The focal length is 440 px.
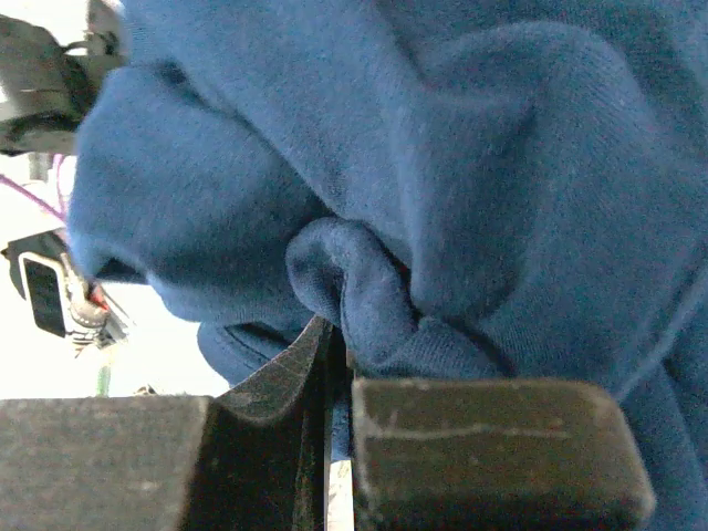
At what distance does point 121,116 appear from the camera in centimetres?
13.5

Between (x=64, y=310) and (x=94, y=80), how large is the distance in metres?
0.450

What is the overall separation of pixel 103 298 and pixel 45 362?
27.1 cm

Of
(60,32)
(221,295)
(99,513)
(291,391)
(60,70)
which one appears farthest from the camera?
(60,32)

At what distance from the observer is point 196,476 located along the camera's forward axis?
0.098ft

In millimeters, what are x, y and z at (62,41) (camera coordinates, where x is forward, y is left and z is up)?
(465, 324, 238)

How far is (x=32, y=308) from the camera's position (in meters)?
0.690

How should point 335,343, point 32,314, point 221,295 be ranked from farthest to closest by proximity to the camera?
point 32,314 > point 221,295 > point 335,343

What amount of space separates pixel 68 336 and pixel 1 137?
0.478 metres

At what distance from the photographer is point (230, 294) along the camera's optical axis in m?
0.143

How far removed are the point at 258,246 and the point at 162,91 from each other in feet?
0.190

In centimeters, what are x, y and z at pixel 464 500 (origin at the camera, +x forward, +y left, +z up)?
(2.9, -0.7, -1.6)

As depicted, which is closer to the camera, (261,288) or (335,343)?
(335,343)

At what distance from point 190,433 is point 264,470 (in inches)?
0.74

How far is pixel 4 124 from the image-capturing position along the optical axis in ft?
0.925

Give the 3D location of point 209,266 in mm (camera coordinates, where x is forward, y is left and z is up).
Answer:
(137, 48, -1)

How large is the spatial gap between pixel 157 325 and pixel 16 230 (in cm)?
28.6

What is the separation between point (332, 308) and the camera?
0.125 metres

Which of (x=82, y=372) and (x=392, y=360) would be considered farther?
(x=82, y=372)

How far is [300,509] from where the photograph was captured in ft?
0.218

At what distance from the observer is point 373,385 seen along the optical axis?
0.033 meters

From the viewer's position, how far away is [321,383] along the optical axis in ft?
0.271

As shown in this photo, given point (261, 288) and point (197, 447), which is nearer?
point (197, 447)
